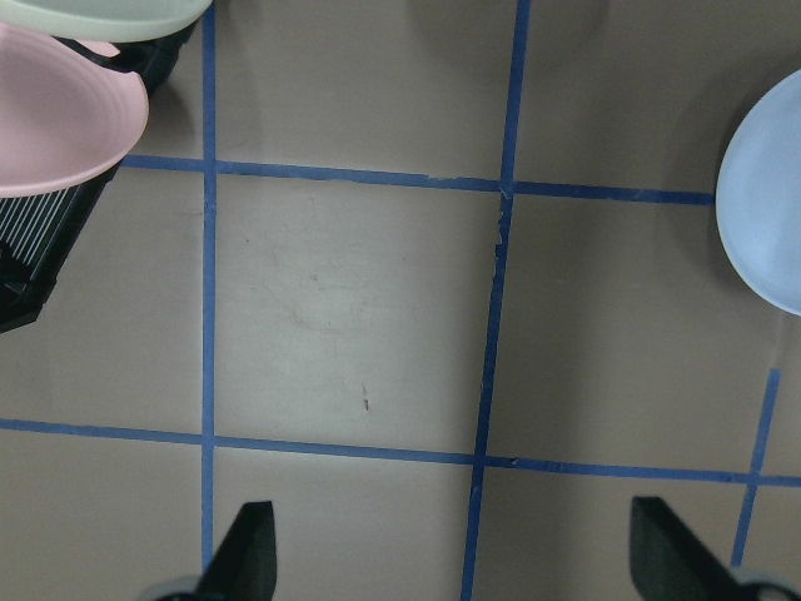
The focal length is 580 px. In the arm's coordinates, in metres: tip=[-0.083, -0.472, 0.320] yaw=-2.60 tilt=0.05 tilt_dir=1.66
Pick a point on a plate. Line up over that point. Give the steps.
Plate: at (73, 115)
Where the gripper would land: (430, 307)
Offset right in the image ~ -0.253 m
Offset up in the image ~ 0.153 m
Image right, in the arm's axes = (cos(yaw), sin(yaw)) = (cos(-2.60), sin(-2.60)) = (-0.857, -0.516)
Image up, in the arm's axes = (-sin(yaw), cos(yaw)) = (0.516, -0.857)
Move = offset right * image right + offset up * image up = -0.253 * (-0.857, -0.516) + 0.153 * (0.516, -0.857) = (0.296, -0.001) m
Target = tip + move = (-0.083, -0.472) + (0.296, -0.001) = (0.213, -0.473) m
Length of the move = sqrt(0.296**2 + (-0.001)**2) = 0.296 m
Already lined up (within 0.02 m)? 0.296 >= 0.02, so no
